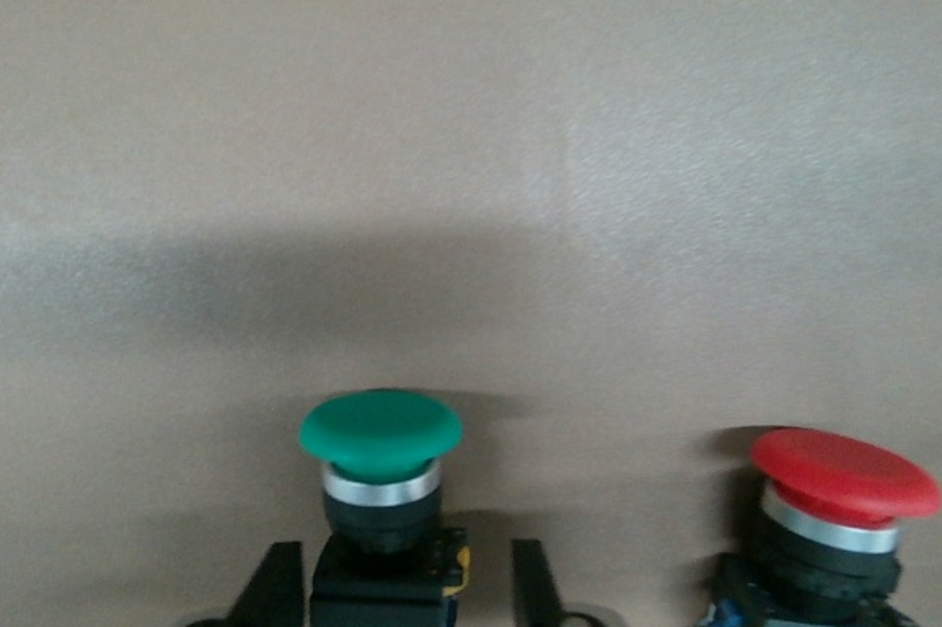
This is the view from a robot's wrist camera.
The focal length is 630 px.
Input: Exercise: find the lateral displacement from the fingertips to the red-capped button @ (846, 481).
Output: right by 99 millimetres
